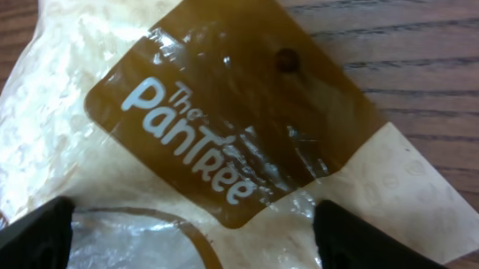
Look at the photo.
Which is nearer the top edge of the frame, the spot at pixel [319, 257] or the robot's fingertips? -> The robot's fingertips
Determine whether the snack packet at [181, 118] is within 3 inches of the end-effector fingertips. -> Yes
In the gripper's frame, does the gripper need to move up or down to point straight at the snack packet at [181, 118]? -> Up
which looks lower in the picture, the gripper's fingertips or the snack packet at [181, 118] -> The gripper's fingertips
